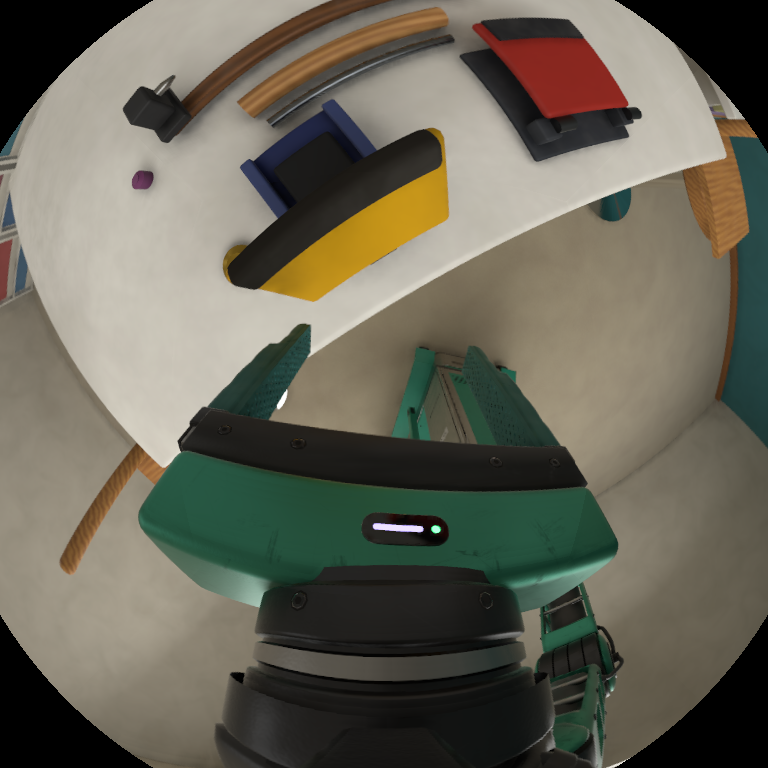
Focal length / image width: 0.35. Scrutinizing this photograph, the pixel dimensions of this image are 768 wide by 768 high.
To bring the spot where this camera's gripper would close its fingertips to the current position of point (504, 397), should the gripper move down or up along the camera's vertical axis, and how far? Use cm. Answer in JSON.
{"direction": "down", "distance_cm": 3.5}

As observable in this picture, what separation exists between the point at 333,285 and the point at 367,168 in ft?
0.469

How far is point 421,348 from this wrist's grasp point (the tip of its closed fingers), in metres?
1.030

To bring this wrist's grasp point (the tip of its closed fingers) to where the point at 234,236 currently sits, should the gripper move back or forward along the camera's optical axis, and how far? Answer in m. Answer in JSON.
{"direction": "forward", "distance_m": 0.068}

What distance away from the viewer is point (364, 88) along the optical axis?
0.179 m

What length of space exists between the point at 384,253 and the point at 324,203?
0.402ft

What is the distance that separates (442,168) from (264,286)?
146mm

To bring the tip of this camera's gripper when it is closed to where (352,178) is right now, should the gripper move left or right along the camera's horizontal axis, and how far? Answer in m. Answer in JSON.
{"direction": "left", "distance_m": 0.019}

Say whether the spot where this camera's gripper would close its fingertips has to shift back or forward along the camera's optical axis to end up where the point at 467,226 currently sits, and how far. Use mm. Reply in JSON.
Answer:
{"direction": "forward", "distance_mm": 67}

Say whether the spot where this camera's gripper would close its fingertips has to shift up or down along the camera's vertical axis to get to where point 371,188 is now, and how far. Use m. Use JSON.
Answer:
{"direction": "up", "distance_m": 0.071}

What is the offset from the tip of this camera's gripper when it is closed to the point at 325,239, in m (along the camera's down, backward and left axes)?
(-0.068, 0.048, 0.043)

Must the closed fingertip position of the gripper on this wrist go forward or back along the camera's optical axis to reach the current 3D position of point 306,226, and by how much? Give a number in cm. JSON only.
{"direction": "back", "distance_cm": 8.8}

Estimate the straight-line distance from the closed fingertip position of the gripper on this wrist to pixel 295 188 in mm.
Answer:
189

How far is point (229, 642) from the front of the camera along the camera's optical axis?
149.7 cm

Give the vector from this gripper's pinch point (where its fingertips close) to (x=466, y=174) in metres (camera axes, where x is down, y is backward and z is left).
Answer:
(-0.218, -0.033, -0.093)

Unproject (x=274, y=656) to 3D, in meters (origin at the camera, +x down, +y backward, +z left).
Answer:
(0.046, -0.026, 0.018)

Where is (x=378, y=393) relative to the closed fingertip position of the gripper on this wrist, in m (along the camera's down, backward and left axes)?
(0.079, -1.248, 0.034)

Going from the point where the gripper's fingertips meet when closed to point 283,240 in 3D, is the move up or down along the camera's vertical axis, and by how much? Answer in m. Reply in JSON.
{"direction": "up", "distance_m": 0.047}

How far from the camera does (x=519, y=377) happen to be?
139.6 centimetres

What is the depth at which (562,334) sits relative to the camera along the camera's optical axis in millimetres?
1253
